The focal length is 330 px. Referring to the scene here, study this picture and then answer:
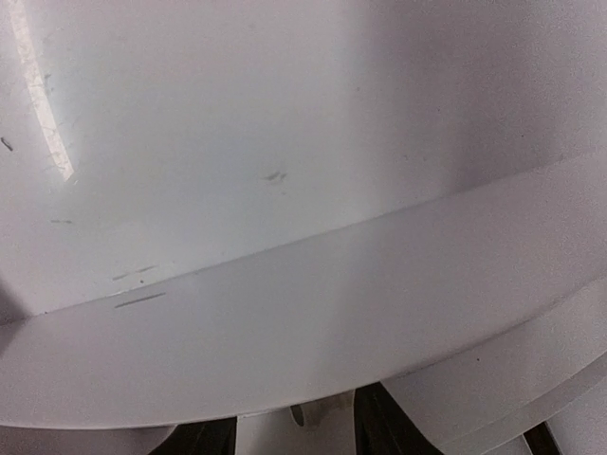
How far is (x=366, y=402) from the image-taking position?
0.081m

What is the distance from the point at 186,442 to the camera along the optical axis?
0.059 meters
